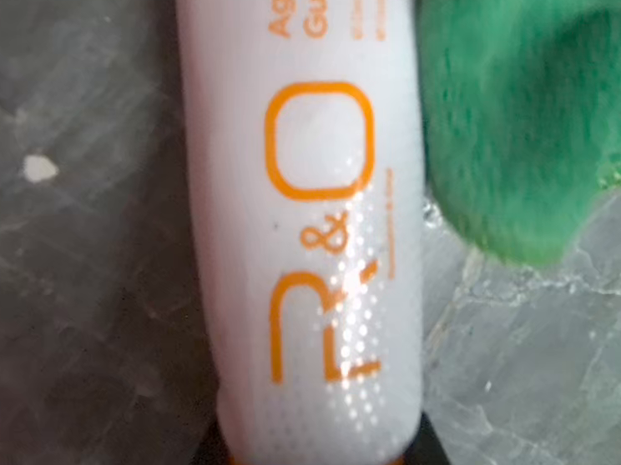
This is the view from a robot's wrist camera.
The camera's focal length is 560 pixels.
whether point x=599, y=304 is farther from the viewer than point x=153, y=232 yes
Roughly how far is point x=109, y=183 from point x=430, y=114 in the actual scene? Just about 5.1 centimeters.
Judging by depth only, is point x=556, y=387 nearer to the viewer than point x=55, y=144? no
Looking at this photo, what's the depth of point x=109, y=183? The camera is 9.0 centimeters from point x=109, y=183.
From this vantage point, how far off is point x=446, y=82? It's about 7.4 centimeters away.
